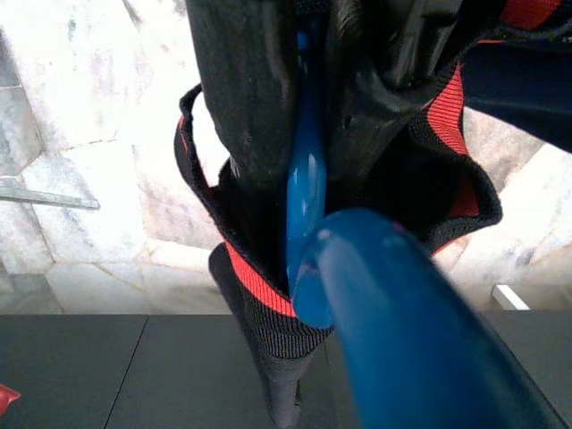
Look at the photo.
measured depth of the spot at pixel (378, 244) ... 6.1 cm
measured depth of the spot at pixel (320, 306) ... 7.6 cm
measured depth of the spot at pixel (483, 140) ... 87.4 cm
